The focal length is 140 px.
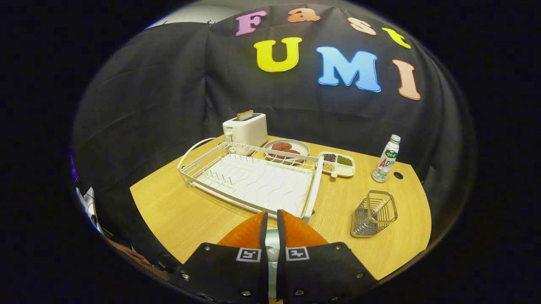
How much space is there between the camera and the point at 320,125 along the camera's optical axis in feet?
2.422

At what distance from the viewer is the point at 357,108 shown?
601 mm

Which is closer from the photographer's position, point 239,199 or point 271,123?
point 239,199

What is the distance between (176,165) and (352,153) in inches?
34.37

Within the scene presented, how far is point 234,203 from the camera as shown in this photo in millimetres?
344

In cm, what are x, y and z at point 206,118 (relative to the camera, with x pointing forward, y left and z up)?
(92.1, 50.9, 34.3)

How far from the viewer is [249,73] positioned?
0.704 metres

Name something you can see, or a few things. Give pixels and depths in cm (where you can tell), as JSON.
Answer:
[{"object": "glossy white plastic toaster", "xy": [246, 130], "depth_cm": 52.5}, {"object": "shiny metal wire basket", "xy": [374, 214]}, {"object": "white coated-wire dish rack", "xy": [253, 179]}, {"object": "matt wood-grain table", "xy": [177, 211], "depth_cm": 30.0}]

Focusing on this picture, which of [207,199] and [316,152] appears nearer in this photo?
[207,199]

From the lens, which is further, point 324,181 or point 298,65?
point 298,65

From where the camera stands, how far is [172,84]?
1.821 feet

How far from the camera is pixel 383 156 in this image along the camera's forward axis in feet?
1.226

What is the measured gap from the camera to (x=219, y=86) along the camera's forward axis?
31.20 inches

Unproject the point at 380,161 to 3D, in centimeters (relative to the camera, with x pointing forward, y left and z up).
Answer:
(38.9, -38.0, -1.8)

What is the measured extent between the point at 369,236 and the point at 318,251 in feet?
0.937

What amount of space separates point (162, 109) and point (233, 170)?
2.179 feet

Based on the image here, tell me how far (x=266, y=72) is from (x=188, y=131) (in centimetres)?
68.0

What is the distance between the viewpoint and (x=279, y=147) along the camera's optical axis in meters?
0.629
